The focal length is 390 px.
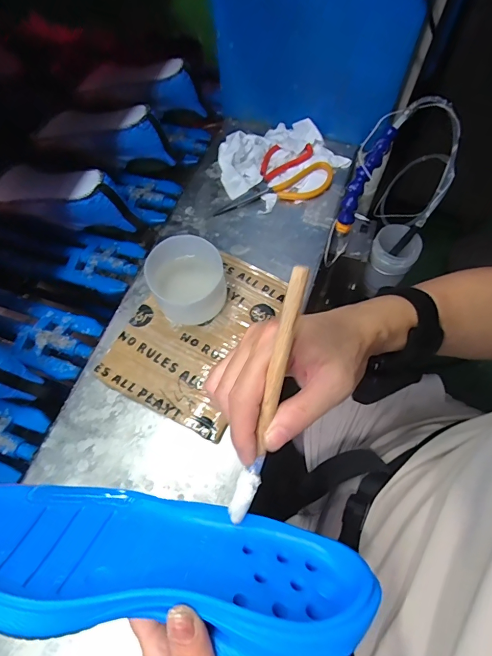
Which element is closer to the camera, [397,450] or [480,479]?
[480,479]

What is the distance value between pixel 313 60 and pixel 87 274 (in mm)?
484

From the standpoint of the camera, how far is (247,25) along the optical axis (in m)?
0.581

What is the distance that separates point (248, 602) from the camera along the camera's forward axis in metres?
0.236

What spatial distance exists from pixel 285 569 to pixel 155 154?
63.0cm

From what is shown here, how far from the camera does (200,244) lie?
471mm

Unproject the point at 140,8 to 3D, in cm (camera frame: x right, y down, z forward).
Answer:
(-17.6, -53.0, 64.4)

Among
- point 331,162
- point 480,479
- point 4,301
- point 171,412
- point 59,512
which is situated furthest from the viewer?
point 331,162

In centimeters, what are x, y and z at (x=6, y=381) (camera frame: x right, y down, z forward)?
(-27.8, 6.2, 45.1)

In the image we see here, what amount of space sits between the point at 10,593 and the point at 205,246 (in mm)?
363

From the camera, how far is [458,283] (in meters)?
0.335

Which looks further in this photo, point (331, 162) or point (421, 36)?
point (331, 162)

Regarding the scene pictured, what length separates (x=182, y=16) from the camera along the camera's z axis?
620 mm

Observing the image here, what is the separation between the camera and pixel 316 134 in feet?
2.173

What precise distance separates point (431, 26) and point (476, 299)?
40.6 cm

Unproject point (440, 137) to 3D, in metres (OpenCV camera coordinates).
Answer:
(0.380, -0.372, 0.757)

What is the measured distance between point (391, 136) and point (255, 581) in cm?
54.7

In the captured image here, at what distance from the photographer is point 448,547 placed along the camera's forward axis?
0.253 metres

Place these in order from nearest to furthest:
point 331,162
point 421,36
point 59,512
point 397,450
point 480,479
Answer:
point 480,479 < point 59,512 < point 397,450 < point 421,36 < point 331,162

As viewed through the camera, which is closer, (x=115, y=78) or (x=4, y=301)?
(x=4, y=301)

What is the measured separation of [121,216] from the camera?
583 millimetres

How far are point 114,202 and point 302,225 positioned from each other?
0.283m

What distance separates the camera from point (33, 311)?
1.902 feet
